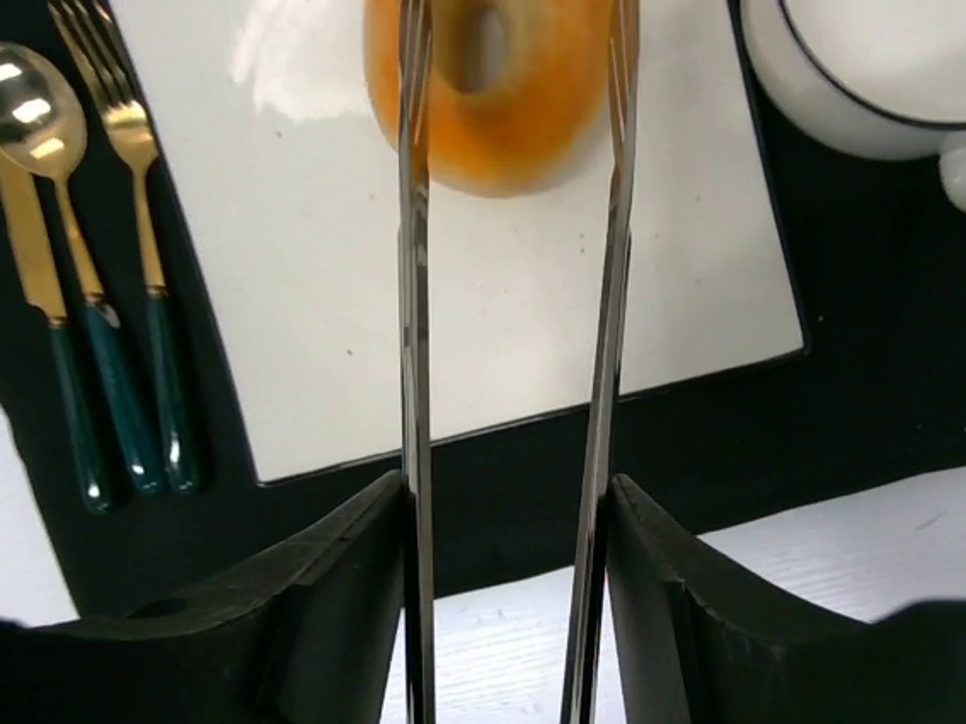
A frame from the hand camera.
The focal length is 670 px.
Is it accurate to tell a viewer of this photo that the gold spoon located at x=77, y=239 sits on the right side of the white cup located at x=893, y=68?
no
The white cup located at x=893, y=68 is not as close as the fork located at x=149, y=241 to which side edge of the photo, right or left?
left
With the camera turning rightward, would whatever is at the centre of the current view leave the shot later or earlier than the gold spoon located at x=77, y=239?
later
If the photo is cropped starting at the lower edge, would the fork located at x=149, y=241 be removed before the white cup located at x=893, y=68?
yes
